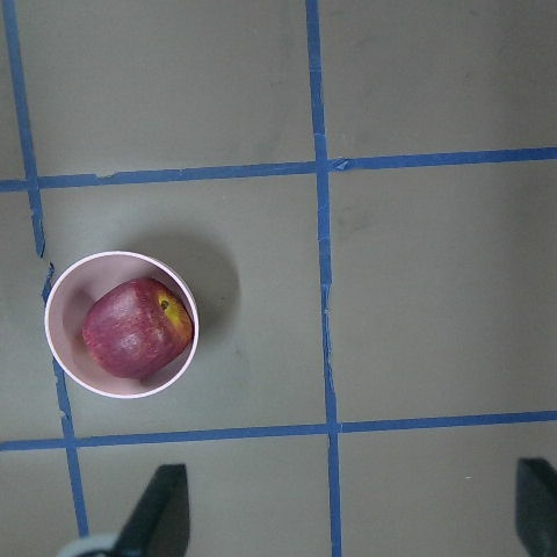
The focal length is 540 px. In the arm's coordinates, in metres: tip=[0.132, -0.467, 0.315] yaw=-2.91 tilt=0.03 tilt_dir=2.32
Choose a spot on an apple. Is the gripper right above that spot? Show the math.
Apple: at (137, 327)
Where the gripper would land: (319, 299)
Gap right in the picture ≈ -0.144 m
Gap up in the picture ≈ -0.010 m
Picture right, in the arm's axes = (cos(yaw), sin(yaw)) = (cos(-2.91), sin(-2.91)) = (-0.973, -0.230)
Picture up, in the arm's axes = (-sin(yaw), cos(yaw)) = (0.230, -0.973)
Move = gap right · picture right + gap up · picture up = -0.144 · (-0.973, -0.230) + (-0.010) · (0.230, -0.973) = (0.138, 0.043) m
Goal = tip + move = (0.132, -0.467) + (0.138, 0.043) = (0.270, -0.424) m
Distance to move = √(0.138² + 0.043²) = 0.145 m
Lined up (within 0.02 m)? 0.145 ≥ 0.02, so no
